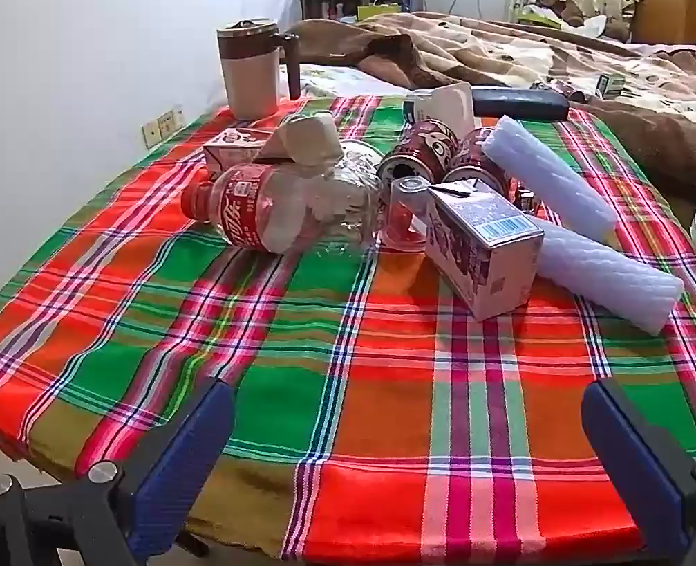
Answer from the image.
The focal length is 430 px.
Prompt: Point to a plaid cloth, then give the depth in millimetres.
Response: <292, 348>, 222 millimeters

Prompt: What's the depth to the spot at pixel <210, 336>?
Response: 236 millimeters

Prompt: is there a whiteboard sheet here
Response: no

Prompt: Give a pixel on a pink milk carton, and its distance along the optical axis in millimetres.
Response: <485, 251>, 196 millimeters

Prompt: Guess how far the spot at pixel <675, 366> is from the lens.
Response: 177 millimeters

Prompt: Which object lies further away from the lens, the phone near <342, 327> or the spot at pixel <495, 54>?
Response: no phone visible

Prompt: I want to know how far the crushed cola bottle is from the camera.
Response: 257 millimeters

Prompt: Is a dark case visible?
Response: yes

